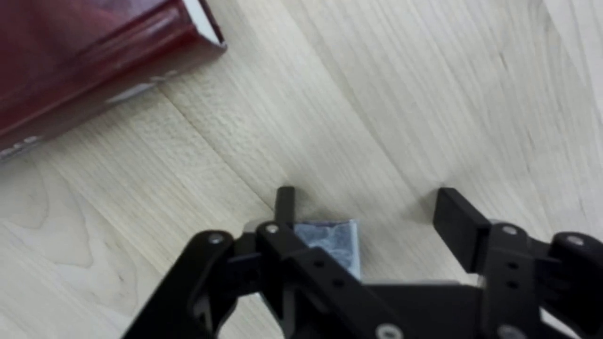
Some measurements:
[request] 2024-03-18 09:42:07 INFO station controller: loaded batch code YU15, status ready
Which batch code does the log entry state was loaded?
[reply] YU15
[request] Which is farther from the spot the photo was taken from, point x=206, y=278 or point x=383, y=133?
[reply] Point x=383, y=133.
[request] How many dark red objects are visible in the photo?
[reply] There is one dark red object.
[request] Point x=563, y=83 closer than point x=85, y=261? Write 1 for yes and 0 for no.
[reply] 1
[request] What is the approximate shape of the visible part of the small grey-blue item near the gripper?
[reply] Roughly square, with straight edges
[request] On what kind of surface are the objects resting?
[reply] A light wood-grain surface
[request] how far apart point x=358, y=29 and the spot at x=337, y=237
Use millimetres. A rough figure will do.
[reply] 90 millimeters.
